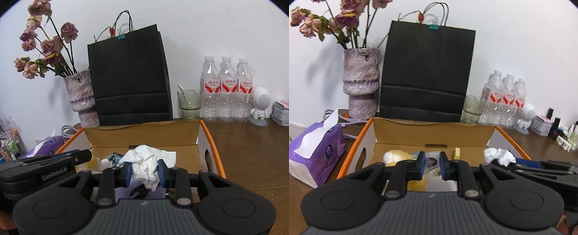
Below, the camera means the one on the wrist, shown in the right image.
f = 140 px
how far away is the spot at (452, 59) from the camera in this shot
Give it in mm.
348 mm

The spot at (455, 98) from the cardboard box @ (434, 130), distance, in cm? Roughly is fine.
13 cm

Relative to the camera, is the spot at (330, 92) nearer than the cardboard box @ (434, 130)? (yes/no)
no

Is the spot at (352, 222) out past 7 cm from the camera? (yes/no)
no

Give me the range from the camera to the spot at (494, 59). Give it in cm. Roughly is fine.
45 cm

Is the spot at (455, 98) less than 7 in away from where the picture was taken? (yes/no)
no

